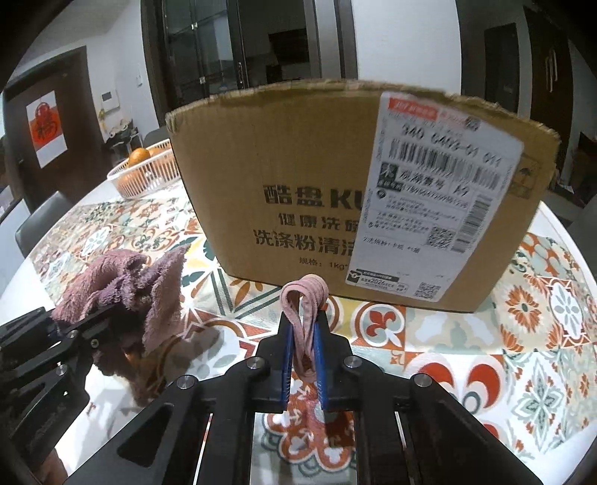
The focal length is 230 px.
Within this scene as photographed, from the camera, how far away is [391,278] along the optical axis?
14.8 centimetres

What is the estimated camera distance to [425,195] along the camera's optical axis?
0.10 meters

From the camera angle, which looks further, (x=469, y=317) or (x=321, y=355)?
(x=469, y=317)

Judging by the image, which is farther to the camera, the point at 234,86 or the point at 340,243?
the point at 234,86

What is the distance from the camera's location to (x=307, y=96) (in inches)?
3.26

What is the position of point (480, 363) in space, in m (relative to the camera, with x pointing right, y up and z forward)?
(0.133, -0.080, 0.120)

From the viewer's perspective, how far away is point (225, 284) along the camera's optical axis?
20.4 centimetres

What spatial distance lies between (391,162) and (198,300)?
187 millimetres

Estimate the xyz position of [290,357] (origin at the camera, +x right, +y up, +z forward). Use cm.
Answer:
(-0.4, -3.9, 8.4)

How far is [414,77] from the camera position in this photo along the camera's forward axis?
830 mm

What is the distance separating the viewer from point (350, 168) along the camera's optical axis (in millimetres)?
103

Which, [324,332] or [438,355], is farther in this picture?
[438,355]

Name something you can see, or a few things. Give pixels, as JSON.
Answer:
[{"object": "small pink sock", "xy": [304, 309]}]

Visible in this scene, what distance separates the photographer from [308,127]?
9.4 centimetres

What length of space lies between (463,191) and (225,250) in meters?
0.17

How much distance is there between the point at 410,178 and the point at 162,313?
0.494 feet

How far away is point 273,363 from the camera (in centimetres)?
7.7

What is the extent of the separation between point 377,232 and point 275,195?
61 millimetres
